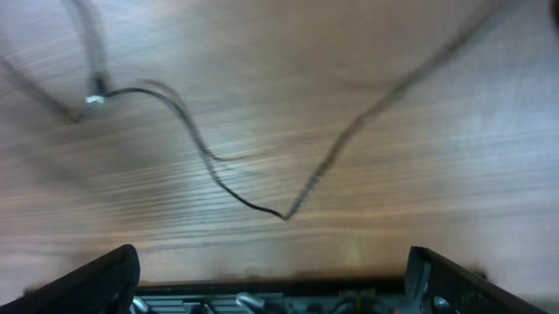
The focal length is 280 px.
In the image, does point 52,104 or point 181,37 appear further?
point 52,104

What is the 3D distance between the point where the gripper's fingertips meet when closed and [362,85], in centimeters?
17.1

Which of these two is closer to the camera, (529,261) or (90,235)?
(529,261)

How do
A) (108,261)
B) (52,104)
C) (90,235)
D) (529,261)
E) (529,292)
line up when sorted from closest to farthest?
1. (108,261)
2. (52,104)
3. (529,261)
4. (529,292)
5. (90,235)

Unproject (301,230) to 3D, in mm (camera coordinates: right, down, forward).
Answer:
(29, 87, 332)

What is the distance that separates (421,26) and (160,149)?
0.833 feet

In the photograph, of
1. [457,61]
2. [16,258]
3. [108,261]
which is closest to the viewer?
[108,261]

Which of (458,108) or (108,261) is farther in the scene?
(458,108)

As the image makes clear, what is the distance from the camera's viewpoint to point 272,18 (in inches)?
8.04

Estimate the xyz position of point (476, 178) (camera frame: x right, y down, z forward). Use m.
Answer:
(0.183, 0.020, 0.256)

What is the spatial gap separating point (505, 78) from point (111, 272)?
26.3 centimetres

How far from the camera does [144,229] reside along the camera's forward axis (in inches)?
14.78

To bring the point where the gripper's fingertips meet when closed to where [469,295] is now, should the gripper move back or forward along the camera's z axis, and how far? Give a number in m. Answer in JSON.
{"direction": "back", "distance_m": 0.027}

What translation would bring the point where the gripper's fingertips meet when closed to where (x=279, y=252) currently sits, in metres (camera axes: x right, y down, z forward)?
(0.003, 0.089, 0.268)

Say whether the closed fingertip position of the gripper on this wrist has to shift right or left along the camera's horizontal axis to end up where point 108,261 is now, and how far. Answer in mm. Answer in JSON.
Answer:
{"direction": "left", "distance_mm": 47}

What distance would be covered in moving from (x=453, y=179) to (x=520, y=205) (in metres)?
0.073

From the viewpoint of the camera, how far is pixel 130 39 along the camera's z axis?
0.748ft

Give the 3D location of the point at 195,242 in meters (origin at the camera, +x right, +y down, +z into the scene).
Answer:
(-0.108, 0.114, 0.375)

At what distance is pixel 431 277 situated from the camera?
0.083 m

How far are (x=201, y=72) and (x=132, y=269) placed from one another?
0.594ft

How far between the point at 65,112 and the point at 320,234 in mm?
299

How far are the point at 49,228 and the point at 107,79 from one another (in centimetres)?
29.2

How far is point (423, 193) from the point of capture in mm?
275

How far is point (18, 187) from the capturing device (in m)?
0.362

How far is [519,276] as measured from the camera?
32.6cm

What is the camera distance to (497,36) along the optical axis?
0.190 m

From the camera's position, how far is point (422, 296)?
0.288 feet
